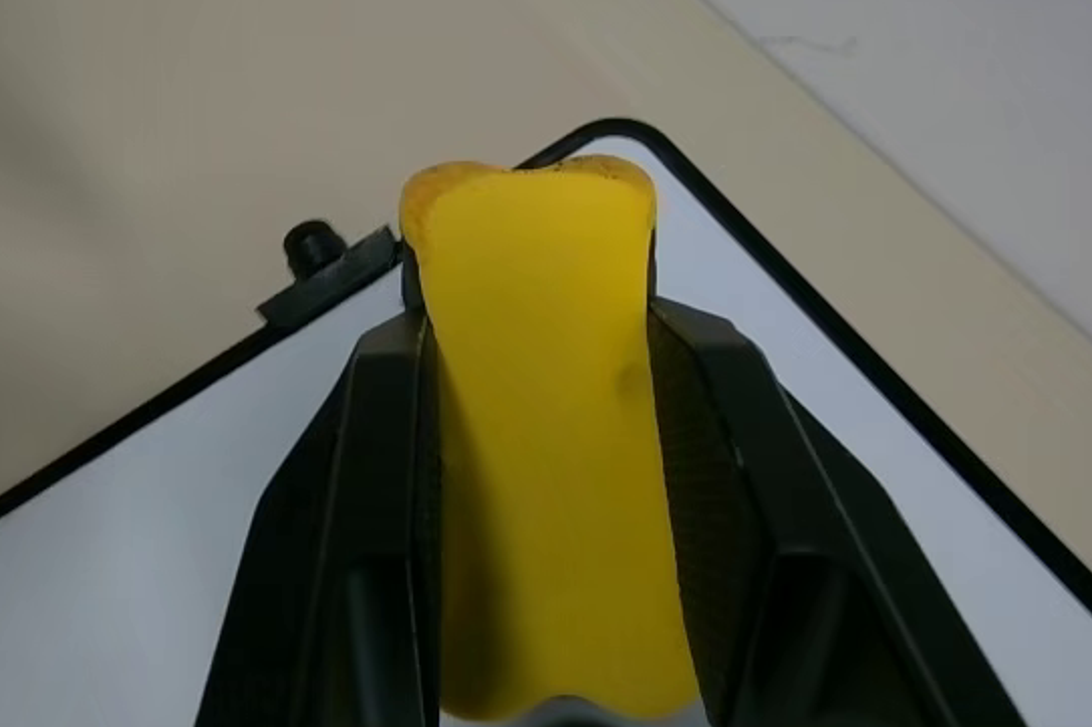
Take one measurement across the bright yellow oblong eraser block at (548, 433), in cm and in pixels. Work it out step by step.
Real size: about 6.2 cm
Endpoints: (526, 171), (571, 694)
Size in pixels = sqrt((571 - 526)^2 + (694 - 171)^2) = 525 px
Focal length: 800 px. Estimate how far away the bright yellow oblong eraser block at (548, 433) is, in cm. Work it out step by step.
Depth = focal length * real size / size in pixels = 800 * 6.2 / 525 = 9.4 cm
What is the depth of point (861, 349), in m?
0.130
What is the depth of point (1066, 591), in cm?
10.8
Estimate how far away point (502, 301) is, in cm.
9.7
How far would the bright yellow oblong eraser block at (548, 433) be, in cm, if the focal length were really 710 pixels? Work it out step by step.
Depth = focal length * real size / size in pixels = 710 * 6.2 / 525 = 8.4 cm
